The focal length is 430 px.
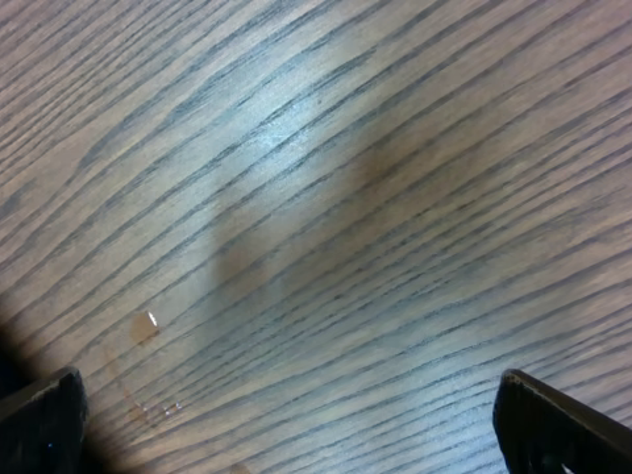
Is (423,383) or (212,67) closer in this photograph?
(212,67)

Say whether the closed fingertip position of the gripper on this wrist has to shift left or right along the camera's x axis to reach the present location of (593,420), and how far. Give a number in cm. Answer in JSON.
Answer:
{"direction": "right", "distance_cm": 5.1}

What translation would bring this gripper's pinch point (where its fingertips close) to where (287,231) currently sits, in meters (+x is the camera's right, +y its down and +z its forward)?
(-0.005, -0.037, 0.071)

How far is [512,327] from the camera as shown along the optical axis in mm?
171

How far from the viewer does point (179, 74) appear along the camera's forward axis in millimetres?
154

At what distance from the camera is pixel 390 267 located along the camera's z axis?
0.549 feet

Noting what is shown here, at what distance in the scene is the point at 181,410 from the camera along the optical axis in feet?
0.609

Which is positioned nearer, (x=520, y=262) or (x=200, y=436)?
(x=520, y=262)

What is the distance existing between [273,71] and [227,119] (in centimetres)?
2.4

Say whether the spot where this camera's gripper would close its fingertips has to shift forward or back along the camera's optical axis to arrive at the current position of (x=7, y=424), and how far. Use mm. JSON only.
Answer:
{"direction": "back", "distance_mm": 28}

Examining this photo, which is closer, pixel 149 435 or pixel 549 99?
pixel 549 99

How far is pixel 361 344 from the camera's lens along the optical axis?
0.574ft

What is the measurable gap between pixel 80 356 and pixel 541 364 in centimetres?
19.3

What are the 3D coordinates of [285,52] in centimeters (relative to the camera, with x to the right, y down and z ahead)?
(-1.1, -6.6, 15.1)

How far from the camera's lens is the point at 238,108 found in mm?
156

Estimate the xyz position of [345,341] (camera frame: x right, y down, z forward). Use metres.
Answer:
(0.012, 0.042, 0.175)

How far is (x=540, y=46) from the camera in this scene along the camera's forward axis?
0.148 m

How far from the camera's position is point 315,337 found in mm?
175

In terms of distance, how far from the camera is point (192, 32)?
151mm

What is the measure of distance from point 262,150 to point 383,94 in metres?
0.048

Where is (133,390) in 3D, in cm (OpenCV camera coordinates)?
(-8.1, 6.8, 18.5)

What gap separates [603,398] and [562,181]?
89 millimetres

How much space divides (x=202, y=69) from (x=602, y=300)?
173mm

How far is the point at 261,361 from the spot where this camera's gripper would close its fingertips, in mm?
87

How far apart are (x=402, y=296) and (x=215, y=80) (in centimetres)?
10.8
